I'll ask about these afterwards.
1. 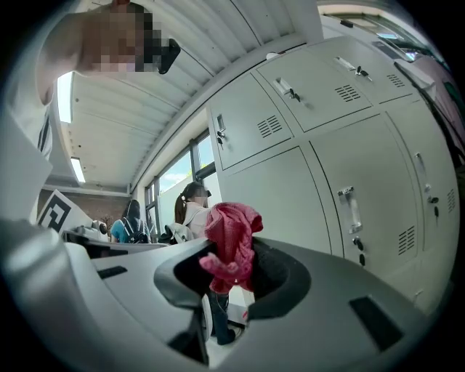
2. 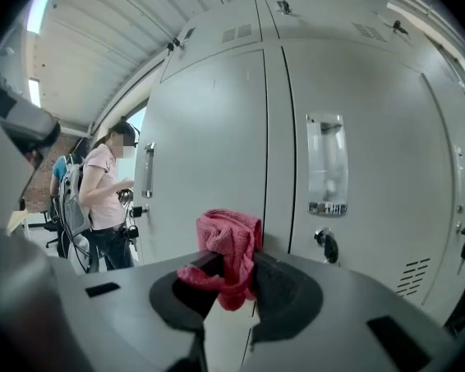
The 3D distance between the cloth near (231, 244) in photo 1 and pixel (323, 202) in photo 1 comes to 10.0 in.
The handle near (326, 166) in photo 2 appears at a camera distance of 4.2 in.
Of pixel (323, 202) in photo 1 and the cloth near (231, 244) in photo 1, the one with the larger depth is pixel (323, 202) in photo 1.
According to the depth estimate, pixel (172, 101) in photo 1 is 46.2 in from the camera.
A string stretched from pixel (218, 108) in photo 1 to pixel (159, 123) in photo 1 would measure 60.1 in.
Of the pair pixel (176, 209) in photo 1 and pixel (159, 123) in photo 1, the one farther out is pixel (159, 123) in photo 1.
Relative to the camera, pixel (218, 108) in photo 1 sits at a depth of 17.8 in.
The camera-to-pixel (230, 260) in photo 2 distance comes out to 3.5 in.
